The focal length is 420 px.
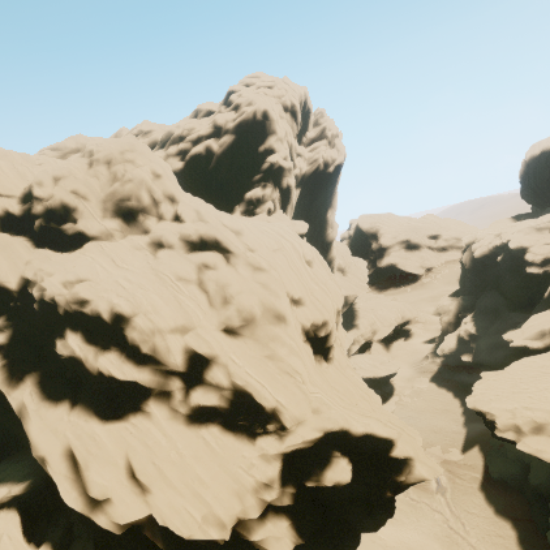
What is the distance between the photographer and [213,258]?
3295cm

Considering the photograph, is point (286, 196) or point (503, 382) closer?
point (503, 382)

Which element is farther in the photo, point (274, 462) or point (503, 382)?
point (503, 382)

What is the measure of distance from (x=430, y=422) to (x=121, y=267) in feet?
142

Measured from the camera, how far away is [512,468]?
41.5 meters

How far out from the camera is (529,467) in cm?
4059

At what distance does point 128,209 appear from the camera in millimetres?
37532

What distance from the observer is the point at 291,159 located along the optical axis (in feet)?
188

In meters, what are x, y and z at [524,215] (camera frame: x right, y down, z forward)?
(45.35, -10.67, 72.35)

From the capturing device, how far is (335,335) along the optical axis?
3534 centimetres

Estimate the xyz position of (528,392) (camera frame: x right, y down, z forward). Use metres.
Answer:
(20.70, 9.59, 30.81)

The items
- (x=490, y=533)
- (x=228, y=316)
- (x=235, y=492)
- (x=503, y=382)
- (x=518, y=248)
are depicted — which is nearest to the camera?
(x=235, y=492)

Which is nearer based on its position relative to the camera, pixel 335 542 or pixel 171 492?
pixel 171 492

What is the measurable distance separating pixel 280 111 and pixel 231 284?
32.8 m

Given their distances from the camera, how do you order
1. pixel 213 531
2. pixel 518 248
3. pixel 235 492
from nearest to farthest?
pixel 213 531 → pixel 235 492 → pixel 518 248

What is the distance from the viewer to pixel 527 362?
122 ft

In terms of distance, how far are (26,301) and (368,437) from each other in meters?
25.7

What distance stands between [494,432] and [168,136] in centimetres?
4695

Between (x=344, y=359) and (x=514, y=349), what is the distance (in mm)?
29920

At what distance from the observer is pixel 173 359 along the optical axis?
2746 centimetres

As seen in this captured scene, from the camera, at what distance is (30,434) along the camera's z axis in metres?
25.5

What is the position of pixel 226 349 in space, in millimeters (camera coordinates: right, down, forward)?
(-3164, 5158, 28230)

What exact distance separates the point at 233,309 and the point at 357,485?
47.1ft
